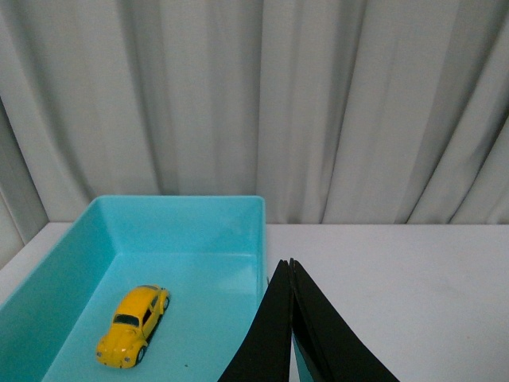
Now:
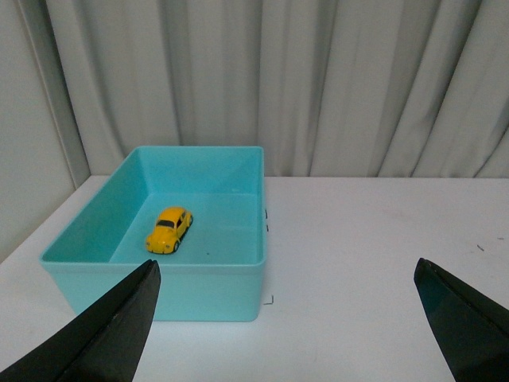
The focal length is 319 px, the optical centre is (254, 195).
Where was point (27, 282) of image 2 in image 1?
hidden
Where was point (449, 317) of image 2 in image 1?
on the gripper
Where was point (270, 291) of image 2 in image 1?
hidden
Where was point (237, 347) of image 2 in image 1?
hidden
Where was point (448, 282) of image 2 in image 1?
on the gripper
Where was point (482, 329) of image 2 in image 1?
on the gripper
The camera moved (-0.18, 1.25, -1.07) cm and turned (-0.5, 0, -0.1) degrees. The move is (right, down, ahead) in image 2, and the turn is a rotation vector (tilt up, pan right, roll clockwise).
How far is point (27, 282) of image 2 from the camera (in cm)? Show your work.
In image 1: hidden, so can't triangulate
Estimated depth ≈ 43.5 cm
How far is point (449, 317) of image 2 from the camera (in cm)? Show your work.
In image 1: it moves with the camera, so can't triangulate
Estimated depth ≈ 8.5 cm
